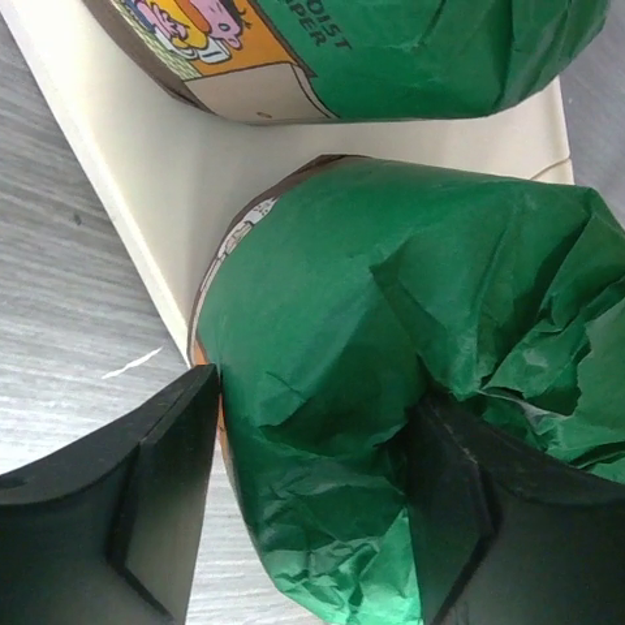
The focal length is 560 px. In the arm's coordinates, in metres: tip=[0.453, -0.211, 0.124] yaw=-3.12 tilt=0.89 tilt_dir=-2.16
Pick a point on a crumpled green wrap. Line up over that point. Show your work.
Crumpled green wrap: at (414, 365)
Where the gripper would land: (171, 325)
Offset right in the picture: about 0.002 m
Offset up in the picture: about 0.014 m, after correcting for the viewing angle (in raw pixels, the point is below the landing spot)
Picture right, in the arm's axes = (cos(yaw), sin(yaw)) = (cos(-3.12), sin(-3.12)) = (-1.000, -0.022)
Picture up, in the arm's axes = (-sin(yaw), cos(yaw)) = (0.022, -1.000)
Move = offset right * picture right + offset up * picture up = 0.002 * (-1.000, -0.022) + 0.014 * (0.022, -1.000) = (-0.002, -0.014) m
Goal = tip + move = (0.453, -0.211) + (-0.002, -0.014) = (0.451, -0.225) m
Length of the move = sqrt((-0.002)^2 + (-0.014)^2) = 0.014 m
Lined up before the move (within 0.02 m)? 0.014 < 0.02, so yes
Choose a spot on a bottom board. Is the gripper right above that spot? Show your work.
Bottom board: at (152, 169)
Where the gripper would land: (171, 325)
Offset right in the picture: about -0.011 m
Offset up in the picture: about 0.058 m
Picture right, in the arm's axes = (cos(yaw), sin(yaw)) = (cos(-3.12), sin(-3.12)) = (-1.000, -0.022)
Picture up, in the arm's axes = (-sin(yaw), cos(yaw)) = (0.022, -1.000)
Move = offset right * picture right + offset up * picture up = -0.011 * (-1.000, -0.022) + 0.058 * (0.022, -1.000) = (0.012, -0.058) m
Goal = tip + move = (0.453, -0.211) + (0.012, -0.058) = (0.465, -0.269) m
Length of the move = sqrt(0.012^2 + (-0.058)^2) = 0.059 m
Lined up (within 0.02 m)? 0.059 >= 0.02, so no
